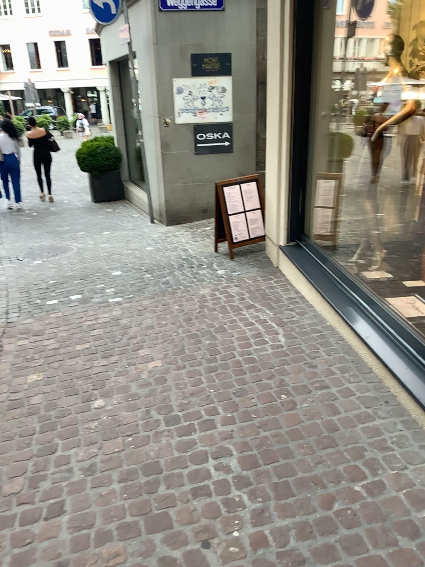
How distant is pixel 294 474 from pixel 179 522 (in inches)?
21.3

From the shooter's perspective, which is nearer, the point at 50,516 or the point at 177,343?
the point at 50,516

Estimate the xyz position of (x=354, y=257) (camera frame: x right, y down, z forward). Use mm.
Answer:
(1183, -169, 3904)

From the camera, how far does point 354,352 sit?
3.05m

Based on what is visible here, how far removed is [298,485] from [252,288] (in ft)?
8.19

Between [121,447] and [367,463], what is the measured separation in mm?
1168

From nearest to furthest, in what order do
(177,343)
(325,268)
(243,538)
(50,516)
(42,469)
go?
(243,538) < (50,516) < (42,469) < (177,343) < (325,268)

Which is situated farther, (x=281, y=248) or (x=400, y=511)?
(x=281, y=248)

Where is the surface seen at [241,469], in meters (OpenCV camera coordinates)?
(0.13, 0.87, 2.13)

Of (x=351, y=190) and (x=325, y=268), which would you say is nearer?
(x=325, y=268)

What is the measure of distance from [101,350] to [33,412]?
2.54 feet

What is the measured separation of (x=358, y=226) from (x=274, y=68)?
163cm

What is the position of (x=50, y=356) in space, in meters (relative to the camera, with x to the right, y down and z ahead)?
(-1.15, 0.57, 3.38)

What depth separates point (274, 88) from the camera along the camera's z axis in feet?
13.9

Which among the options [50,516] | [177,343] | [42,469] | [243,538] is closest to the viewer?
[243,538]

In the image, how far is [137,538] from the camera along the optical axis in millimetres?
1827

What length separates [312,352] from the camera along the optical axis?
3.10m

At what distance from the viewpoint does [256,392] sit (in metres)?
2.72

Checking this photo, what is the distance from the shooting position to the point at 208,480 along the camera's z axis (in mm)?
2086

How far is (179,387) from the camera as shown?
2838mm

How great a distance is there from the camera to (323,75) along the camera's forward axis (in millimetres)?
4090

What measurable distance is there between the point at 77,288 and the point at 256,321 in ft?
6.62

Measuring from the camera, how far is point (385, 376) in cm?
268
